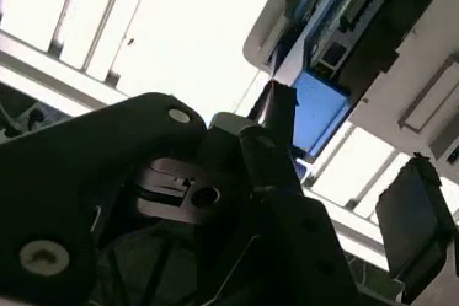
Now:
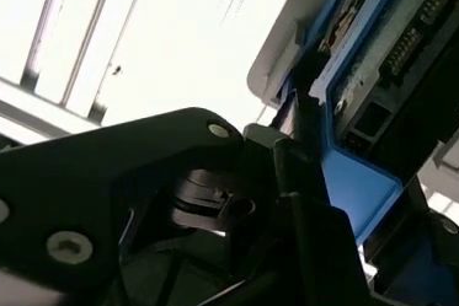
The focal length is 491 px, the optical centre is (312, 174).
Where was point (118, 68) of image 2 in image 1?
[132, 40]
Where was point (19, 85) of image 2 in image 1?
[46, 52]
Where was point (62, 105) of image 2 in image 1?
[82, 70]
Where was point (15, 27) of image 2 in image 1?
[45, 2]
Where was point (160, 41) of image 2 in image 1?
[169, 17]
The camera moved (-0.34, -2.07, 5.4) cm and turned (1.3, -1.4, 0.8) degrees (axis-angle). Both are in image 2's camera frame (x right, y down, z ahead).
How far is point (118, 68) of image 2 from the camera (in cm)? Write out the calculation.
Match in image 1: (132, 40)
Lens distortion: small
Without the rotation = (132, 40) rotated by (-1.3, 1.4, -0.8) degrees = (145, 55)
Parallax in x = 145 - 118 = 27 px
Pixels from centre = 145 - 312 = -167 px
Depth = (focal length · move right - pixels from centre · move ahead) / parallax = (491 · (-0.34) - (-167) · 5.4) / 27 = (-166.94 - (-901.8)) / 27 = 734.86 / 27 = 27.2 cm
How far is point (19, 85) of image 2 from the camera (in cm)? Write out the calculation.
Match in image 1: (46, 52)
Lens distortion: too large to triangulate
Estimated depth ≈ 27.8 cm
